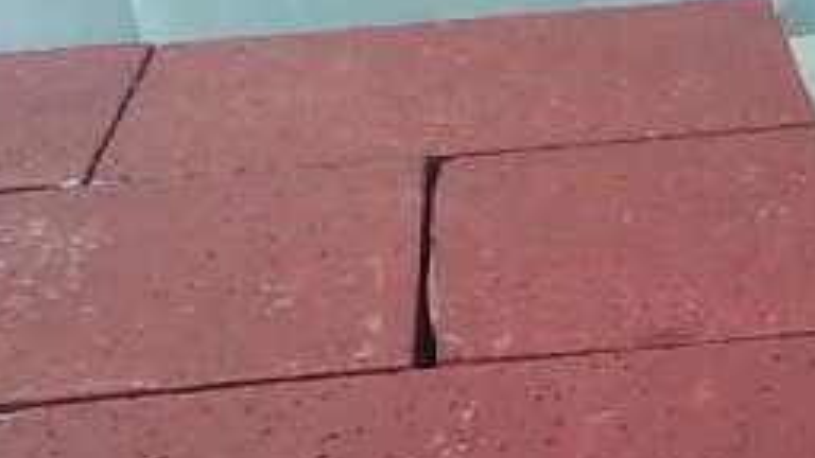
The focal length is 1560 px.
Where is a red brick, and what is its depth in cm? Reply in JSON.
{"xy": [686, 68], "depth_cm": 54.8}
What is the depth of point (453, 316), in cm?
41.9
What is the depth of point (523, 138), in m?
0.511
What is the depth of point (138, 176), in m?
0.506
